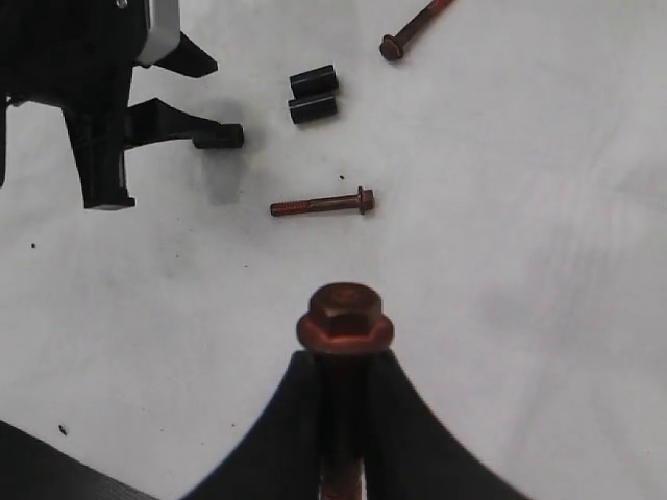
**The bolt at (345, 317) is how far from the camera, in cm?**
roughly 9.4 centimetres

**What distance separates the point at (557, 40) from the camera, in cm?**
roughly 39.0 centimetres

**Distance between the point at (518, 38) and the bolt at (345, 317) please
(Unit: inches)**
roughly 14.5 inches

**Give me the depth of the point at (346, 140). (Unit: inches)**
roughly 15.2 inches

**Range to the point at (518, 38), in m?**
roughly 0.394 metres

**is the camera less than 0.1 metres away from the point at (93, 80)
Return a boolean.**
false

